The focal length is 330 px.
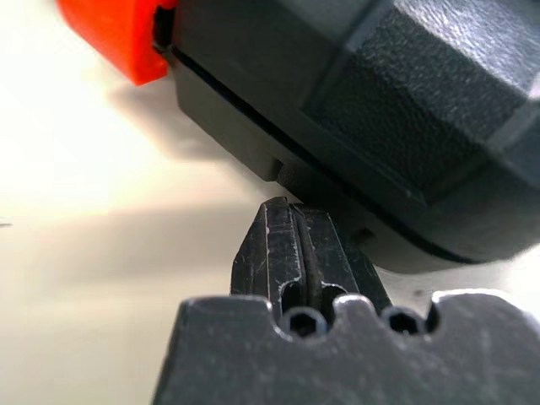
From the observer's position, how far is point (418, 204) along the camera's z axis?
7.1 cm

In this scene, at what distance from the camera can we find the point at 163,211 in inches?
4.11

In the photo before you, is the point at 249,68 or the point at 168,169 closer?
the point at 249,68

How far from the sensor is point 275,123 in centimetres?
7.6

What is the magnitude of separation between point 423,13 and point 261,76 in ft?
0.103

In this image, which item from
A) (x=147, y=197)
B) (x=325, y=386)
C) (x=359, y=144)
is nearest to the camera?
(x=325, y=386)

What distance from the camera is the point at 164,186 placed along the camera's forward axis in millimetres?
108

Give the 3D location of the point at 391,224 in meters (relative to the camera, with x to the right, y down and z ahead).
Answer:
(0.028, 0.005, 0.074)

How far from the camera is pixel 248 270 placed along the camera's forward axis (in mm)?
67

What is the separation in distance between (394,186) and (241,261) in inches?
1.41

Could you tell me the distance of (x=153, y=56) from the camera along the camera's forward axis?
86mm

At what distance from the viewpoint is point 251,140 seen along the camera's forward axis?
3.48 inches

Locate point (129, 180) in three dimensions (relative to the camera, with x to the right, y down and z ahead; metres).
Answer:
(-0.043, -0.006, 0.107)

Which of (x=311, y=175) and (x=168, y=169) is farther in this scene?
(x=168, y=169)

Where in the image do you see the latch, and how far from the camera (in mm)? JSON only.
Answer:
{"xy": [110, 35], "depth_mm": 81}

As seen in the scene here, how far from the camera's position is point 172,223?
0.103 meters
